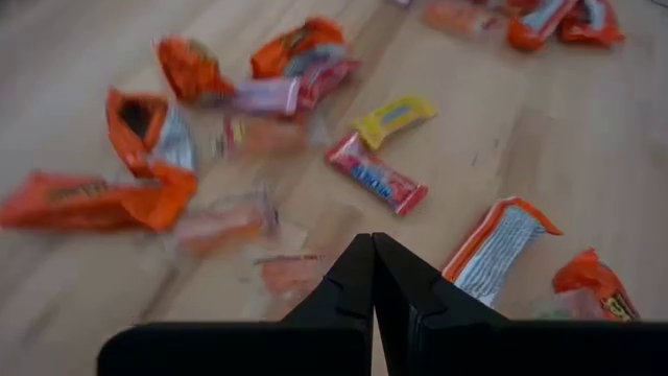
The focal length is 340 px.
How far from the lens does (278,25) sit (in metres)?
0.265

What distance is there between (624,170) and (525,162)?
72mm

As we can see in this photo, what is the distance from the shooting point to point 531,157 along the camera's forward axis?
229 mm

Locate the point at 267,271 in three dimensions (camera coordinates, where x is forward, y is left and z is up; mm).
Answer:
(180, 36, -42)

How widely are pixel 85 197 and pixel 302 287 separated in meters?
0.119

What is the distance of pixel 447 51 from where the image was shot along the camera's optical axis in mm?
268

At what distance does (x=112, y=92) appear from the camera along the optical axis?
0.651ft

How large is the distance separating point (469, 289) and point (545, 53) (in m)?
0.226

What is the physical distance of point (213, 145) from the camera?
0.678 feet

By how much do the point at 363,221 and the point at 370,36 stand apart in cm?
15.9

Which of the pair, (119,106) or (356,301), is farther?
(119,106)

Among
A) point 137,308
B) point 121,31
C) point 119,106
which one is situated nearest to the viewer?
point 137,308

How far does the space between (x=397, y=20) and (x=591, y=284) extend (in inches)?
9.19

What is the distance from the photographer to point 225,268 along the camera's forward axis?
178 millimetres

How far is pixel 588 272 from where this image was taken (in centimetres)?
18.3

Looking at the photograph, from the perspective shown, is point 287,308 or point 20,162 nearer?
point 287,308

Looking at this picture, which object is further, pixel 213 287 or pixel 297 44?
pixel 297 44

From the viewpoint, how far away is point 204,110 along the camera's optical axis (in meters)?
0.218

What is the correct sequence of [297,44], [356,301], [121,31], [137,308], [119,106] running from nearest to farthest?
[356,301] → [137,308] → [119,106] → [297,44] → [121,31]

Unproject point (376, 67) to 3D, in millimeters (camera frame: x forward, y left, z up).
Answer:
(254, -30, 93)

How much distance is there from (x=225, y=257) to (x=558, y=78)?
281 mm

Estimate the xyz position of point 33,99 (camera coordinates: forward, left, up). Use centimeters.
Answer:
(21.4, 19.4, 5.9)

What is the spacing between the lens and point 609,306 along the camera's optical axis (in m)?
0.170
